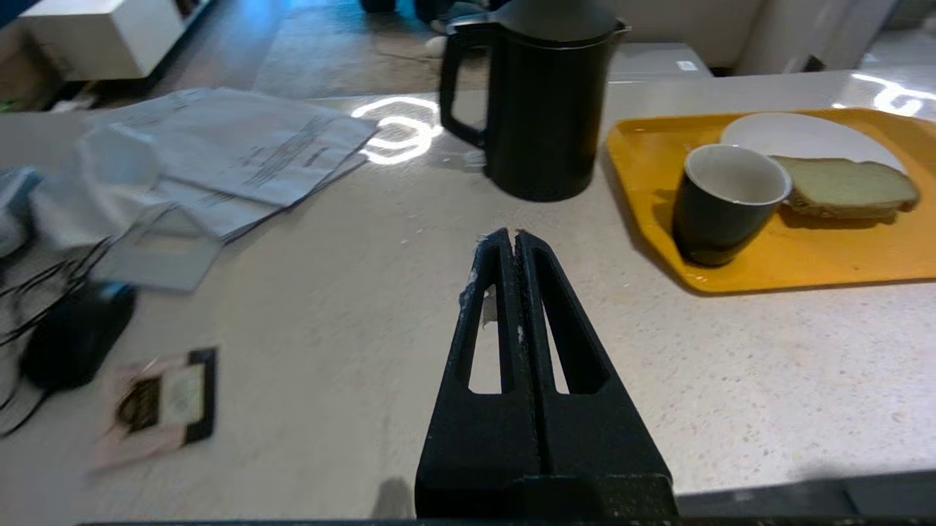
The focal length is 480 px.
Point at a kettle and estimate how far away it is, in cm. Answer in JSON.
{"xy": [550, 39], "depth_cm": 43.8}
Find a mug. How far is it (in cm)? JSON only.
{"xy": [736, 185], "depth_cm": 48.4}
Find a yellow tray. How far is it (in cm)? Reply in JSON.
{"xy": [807, 253], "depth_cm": 50.7}
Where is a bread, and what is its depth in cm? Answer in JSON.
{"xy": [846, 188], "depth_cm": 53.3}
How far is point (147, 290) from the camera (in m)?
0.477
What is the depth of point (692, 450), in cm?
37.4
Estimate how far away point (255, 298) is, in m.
0.473
